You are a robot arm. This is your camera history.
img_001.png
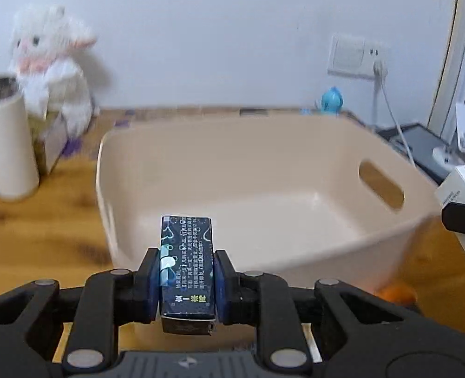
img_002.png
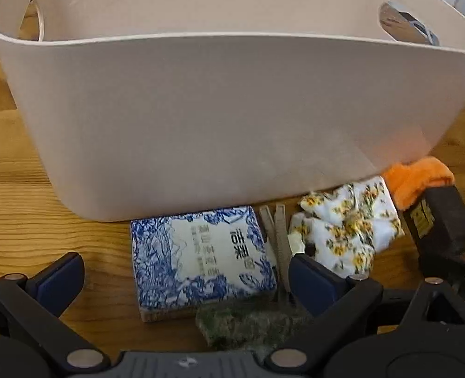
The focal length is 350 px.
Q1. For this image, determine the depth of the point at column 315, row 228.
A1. The camera is 17.9 cm from the point at column 315, row 228.

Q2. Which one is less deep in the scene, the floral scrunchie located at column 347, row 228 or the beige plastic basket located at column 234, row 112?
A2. The beige plastic basket sits closer.

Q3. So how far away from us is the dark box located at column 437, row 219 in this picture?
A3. It's 18.8 cm away.

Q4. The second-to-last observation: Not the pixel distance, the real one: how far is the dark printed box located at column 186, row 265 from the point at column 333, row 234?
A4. That's roughly 30.7 cm.

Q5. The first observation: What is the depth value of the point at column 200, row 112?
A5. Maybe 67.3 cm.

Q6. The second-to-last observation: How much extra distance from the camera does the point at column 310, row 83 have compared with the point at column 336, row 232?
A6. About 32.9 cm.

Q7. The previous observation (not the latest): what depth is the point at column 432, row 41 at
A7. The point at column 432, row 41 sits about 75.1 cm away.

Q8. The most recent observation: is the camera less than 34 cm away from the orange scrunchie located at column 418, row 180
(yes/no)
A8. Yes

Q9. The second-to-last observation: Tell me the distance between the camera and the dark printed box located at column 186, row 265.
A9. It's roughly 13.5 cm from the lens.

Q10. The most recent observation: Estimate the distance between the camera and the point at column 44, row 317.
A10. That's 7.0 cm.

